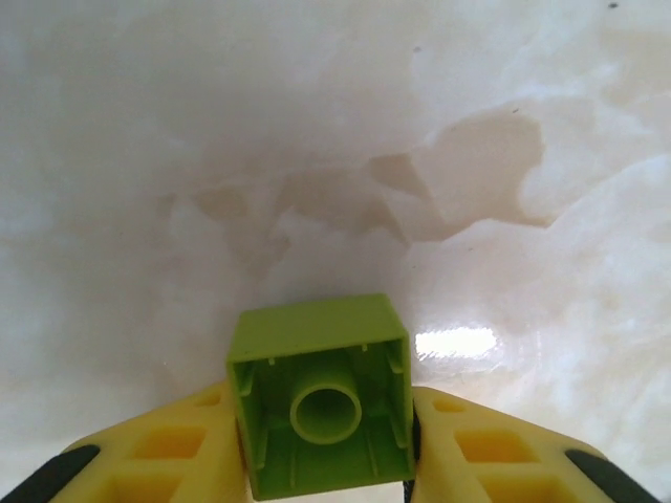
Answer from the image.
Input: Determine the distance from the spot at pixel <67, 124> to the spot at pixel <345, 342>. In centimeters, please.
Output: 6.6cm.
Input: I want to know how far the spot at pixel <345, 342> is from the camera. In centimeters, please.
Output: 7.1cm.
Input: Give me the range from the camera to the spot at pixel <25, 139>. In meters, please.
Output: 0.077m.
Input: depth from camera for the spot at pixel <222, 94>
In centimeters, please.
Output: 8.0cm.
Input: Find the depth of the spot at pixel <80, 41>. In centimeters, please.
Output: 7.4cm.
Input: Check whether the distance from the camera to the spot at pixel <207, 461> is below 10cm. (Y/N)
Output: Y.
